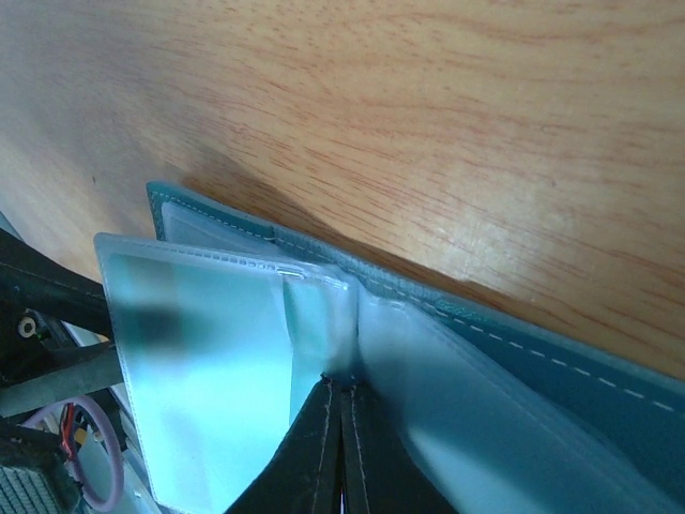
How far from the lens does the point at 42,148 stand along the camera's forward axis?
22.9 centimetres

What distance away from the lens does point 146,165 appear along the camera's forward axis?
14.0cm

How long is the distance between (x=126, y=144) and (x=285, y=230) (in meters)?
0.088

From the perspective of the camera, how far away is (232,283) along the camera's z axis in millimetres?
92

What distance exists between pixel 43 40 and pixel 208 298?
0.157m

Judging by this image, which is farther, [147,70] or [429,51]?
[147,70]

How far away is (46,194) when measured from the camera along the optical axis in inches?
9.98

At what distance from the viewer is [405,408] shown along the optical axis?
8.1cm

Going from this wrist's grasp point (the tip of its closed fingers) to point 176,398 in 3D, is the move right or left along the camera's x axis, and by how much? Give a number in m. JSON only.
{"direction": "left", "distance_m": 0.045}

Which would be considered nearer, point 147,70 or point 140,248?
point 140,248

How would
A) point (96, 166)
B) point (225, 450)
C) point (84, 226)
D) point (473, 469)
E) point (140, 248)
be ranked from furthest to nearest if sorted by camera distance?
point (84, 226) > point (96, 166) > point (225, 450) > point (140, 248) > point (473, 469)

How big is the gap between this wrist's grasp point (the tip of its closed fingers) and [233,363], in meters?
0.028

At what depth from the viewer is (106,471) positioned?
1.048 ft

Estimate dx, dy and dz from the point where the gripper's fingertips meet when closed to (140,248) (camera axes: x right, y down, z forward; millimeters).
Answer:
(-46, -35, 1)

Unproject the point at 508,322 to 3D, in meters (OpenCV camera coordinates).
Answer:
(0.026, 0.010, 0.064)

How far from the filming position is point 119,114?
14.3 cm

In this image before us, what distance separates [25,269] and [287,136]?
0.266 ft

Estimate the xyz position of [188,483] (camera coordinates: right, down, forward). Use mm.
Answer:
(-46, 71, 128)

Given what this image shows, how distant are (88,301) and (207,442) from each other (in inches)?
1.99

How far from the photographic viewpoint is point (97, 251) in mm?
101

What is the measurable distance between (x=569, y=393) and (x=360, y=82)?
0.058 meters

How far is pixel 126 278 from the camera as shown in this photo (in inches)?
4.00

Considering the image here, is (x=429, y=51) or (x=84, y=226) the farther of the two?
(x=84, y=226)

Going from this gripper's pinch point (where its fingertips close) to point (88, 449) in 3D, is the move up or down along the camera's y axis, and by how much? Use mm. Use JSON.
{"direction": "down", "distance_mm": 118}

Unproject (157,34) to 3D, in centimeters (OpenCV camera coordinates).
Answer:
(-4.8, -5.8, 11.1)

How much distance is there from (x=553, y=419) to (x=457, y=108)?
0.047 metres

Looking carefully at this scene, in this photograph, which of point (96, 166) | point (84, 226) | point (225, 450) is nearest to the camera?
point (225, 450)
